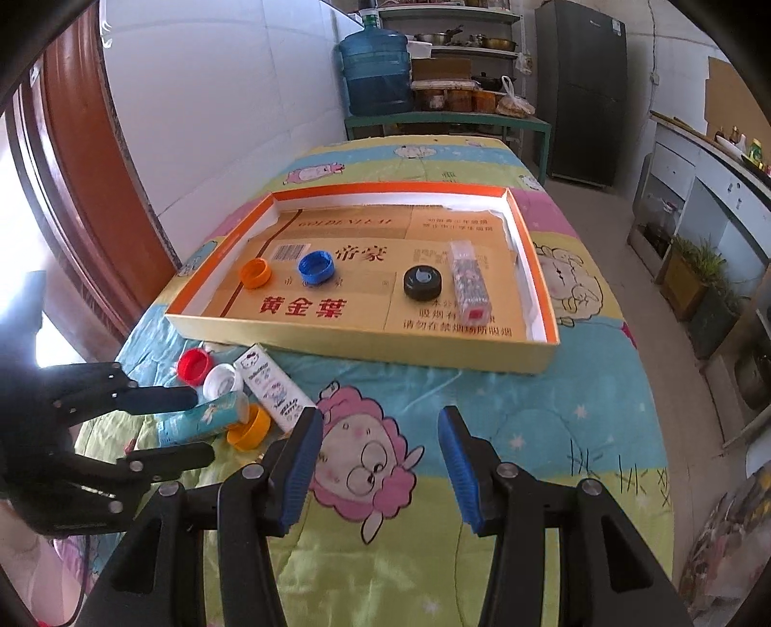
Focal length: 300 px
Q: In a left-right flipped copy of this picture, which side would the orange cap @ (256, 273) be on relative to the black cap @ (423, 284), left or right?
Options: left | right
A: right
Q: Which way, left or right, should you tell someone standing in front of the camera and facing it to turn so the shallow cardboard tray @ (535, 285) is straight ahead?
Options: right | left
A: left
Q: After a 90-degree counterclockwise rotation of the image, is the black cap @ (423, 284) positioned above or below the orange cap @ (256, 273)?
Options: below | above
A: above
